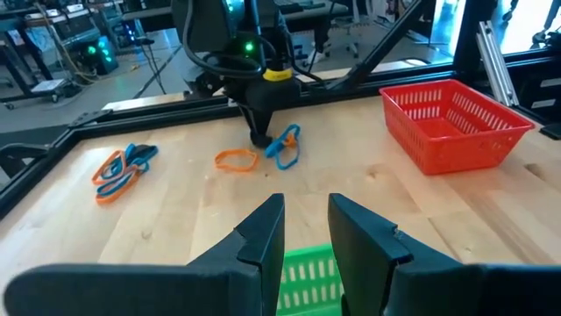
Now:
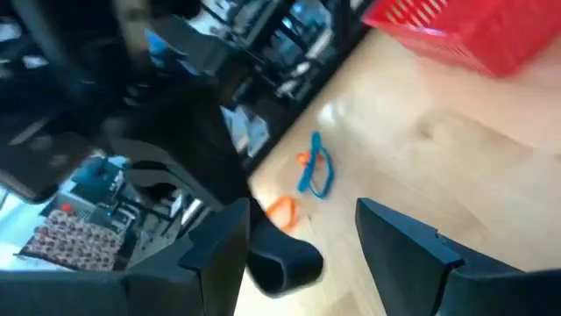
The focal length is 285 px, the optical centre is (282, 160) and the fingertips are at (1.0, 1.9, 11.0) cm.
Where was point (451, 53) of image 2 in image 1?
[414, 143]
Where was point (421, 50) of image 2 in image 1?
[393, 129]
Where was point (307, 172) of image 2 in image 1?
[277, 147]
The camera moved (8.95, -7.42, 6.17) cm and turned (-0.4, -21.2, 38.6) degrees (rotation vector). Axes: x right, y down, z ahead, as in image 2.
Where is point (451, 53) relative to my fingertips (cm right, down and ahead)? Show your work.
Match in image 1: (414, 143)
Lens distortion: small
With the camera's turn undone = (414, 143) rotated by (0.4, 21.2, -38.6) degrees = (510, -4)
Shift in x = 510 - 451 = 59 px
Pixels from centre = 510 - 282 = 228 px
Depth = (focal length * move right - pixels from centre * move ahead) / shift = (285 * 8.95 - 228 * 6.17) / 59 = (2550.75 - 1406.76) / 59 = 1143.99 / 59 = 19.4 cm
Right of the camera ~ 11.7 cm
Down from the camera ~ -7.4 cm
From the fingertips = (right, down, depth) - fingertips = (11.7, -7.4, 19.4) - (1.0, 1.9, 11.0) = (10.7, -9.3, 8.4) cm
Between the fingers? no
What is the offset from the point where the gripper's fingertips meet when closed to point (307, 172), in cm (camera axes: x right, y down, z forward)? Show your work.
Match in image 1: (277, 147)
Lens distortion: small
With the camera's turn undone = (277, 147) rotated by (0.4, 21.2, -38.6) degrees = (370, 115)
Shift in x = 370 - 307 = 63 px
Pixels from centre = 370 - 282 = 88 px
Depth = (focal length * move right - pixels from centre * move ahead) / shift = (285 * 8.95 - 88 * 6.17) / 63 = (2550.75 - 542.96) / 63 = 2007.79 / 63 = 31.9 cm
Right of the camera = (x - centre x) * depth / focal length = (307 - 282) * 31.9 / 285 = 2.8 cm
Down from the camera = (y - centre y) * depth / focal length = (172 - 160) * 31.9 / 285 = 1.3 cm
From the fingertips = (right, down, depth) - fingertips = (2.8, 1.3, 31.9) - (1.0, 1.9, 11.0) = (1.8, -0.6, 20.9) cm
Between the fingers? no
